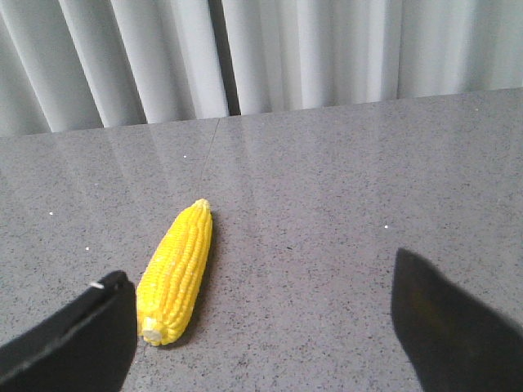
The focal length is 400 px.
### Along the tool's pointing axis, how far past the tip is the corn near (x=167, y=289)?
18.4 centimetres

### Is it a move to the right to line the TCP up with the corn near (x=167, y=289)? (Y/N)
N

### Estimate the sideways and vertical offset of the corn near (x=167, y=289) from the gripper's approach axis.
7.9 centimetres to the left, then 12.5 centimetres down

